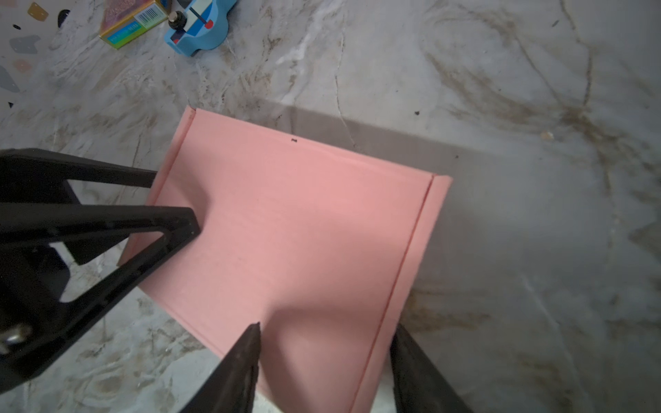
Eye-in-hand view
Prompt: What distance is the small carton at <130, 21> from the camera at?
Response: 10.3 in

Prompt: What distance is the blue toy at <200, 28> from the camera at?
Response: 8.3 in

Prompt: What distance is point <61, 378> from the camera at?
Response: 7.3 in

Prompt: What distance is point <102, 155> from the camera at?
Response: 9.6 in

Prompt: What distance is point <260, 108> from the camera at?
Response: 7.3 in

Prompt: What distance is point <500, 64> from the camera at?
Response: 5.2 in

